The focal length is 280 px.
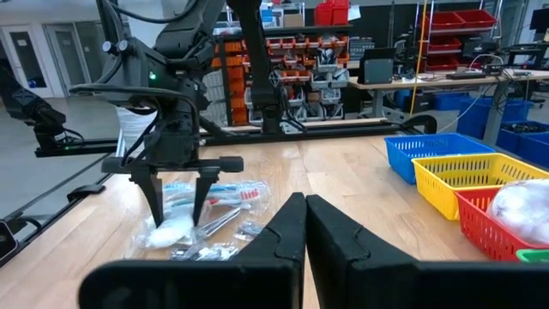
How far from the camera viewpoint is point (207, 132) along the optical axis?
2.533 feet

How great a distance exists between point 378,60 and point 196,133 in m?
2.108

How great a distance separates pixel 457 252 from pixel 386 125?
0.498m

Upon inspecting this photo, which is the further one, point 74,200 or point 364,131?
point 364,131

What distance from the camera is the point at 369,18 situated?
3991 millimetres

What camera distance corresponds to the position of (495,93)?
2.542 meters

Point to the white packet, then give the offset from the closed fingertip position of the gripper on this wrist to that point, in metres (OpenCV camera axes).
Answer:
(169, 232), offset (-0.147, 0.079, 0.244)

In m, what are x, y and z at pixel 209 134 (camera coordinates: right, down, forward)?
(-0.183, -0.059, 0.766)

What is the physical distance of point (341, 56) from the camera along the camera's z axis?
2.255 m

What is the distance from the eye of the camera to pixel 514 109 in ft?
9.220

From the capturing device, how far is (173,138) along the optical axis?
1.051 feet

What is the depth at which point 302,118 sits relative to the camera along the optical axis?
7.735 ft

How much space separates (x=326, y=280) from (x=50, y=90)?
5.836m

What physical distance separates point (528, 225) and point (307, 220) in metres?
0.326

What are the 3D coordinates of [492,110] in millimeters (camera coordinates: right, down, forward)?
(2053, -432, 2597)

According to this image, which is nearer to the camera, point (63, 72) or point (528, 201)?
point (528, 201)

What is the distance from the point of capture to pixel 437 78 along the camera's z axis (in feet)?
7.575

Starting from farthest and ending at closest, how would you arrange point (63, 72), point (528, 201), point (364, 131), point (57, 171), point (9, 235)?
1. point (63, 72)
2. point (57, 171)
3. point (364, 131)
4. point (9, 235)
5. point (528, 201)
